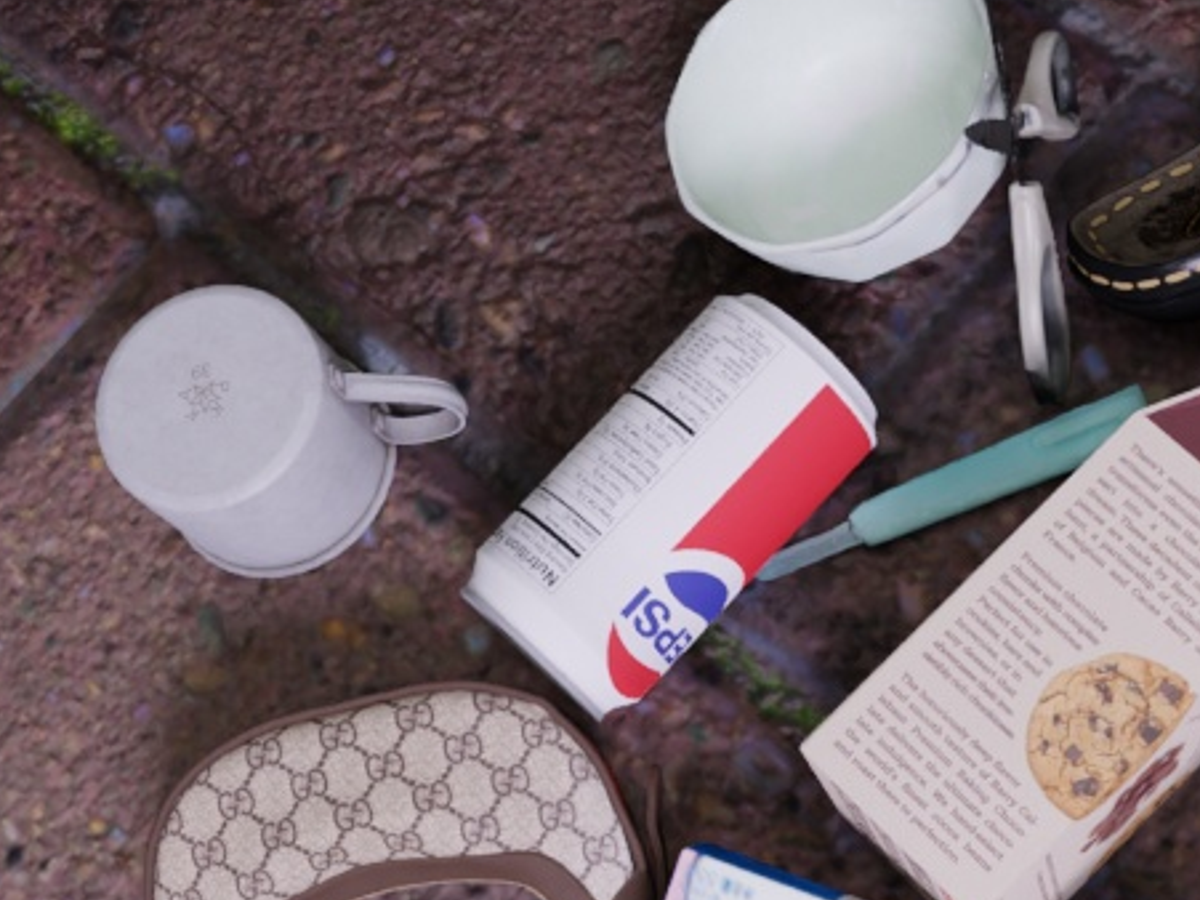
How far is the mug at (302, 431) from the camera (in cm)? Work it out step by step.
Endpoints: (106, 361), (386, 501)
Real span: about 10.5 cm
Apparent span = sqrt((386 - 106)^2 + (501 - 361)^2) = 313 px
Focal length: about 2440 px
Depth = focal length * real span / apparent span = 2440 * 10.5 / 313 = 81.9 cm
